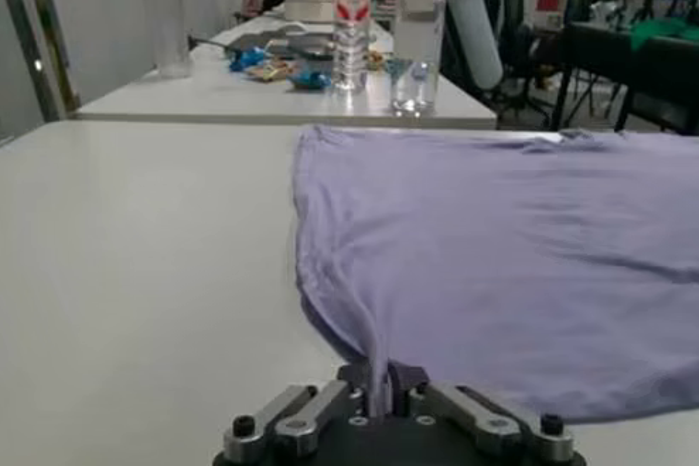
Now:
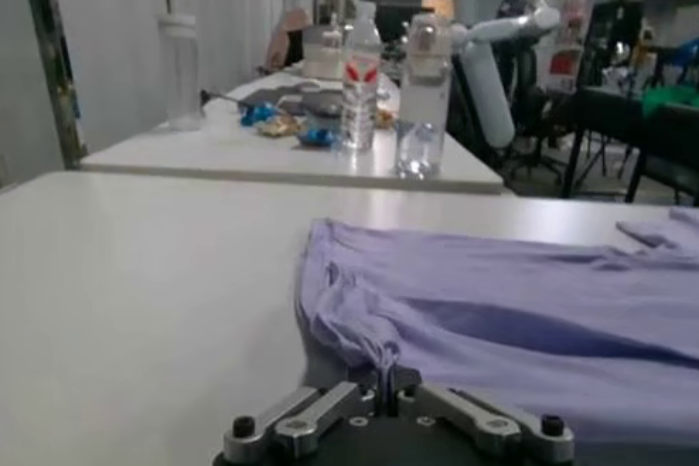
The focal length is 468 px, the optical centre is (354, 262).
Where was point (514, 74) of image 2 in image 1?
[501, 12]
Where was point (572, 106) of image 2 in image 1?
[560, 44]
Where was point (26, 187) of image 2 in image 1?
[29, 137]
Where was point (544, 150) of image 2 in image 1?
[531, 92]
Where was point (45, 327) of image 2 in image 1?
[83, 260]
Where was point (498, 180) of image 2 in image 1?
[492, 116]
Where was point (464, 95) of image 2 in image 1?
[451, 35]
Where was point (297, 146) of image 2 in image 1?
[291, 89]
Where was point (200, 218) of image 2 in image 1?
[207, 160]
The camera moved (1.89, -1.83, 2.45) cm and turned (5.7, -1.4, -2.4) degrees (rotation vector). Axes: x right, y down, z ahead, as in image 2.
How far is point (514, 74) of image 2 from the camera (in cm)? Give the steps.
Same point in image 1: (501, 12)
Lens distortion: small
With the camera's turn undone = (501, 12) rotated by (-5.7, 1.4, 2.4) degrees = (516, 74)
Disparity in x = 516 − 514 = 2 px, too small to triangulate
Depth ≈ 361.0 cm
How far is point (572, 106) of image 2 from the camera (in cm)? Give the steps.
Same point in image 1: (560, 44)
Lens distortion: small
With the camera's turn undone = (560, 44) rotated by (-5.7, 1.4, 2.4) degrees = (573, 105)
Disparity in x = 573 − 572 = 1 px, too small to triangulate
Depth ≈ 293.2 cm
